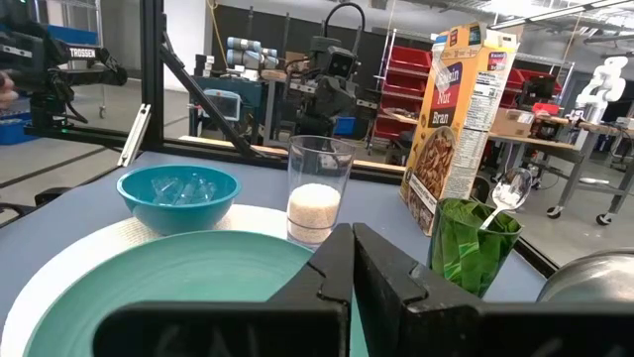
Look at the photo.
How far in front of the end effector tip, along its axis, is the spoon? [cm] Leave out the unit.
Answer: 23.9
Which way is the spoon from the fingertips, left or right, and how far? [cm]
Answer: right: 21.2
